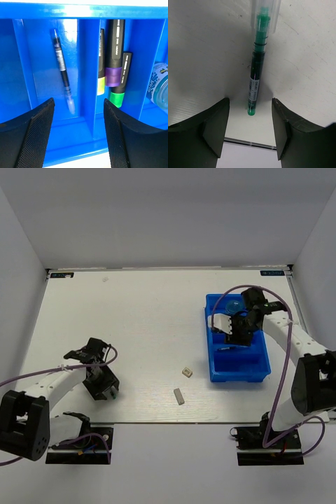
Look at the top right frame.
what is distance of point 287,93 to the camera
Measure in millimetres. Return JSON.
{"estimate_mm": 152}
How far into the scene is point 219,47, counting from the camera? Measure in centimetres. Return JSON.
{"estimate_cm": 10.5}
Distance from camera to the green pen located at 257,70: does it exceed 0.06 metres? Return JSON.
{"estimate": true}
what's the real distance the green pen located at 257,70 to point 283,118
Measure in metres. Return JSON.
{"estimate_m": 0.046}
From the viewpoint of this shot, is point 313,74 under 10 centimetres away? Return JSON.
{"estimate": false}
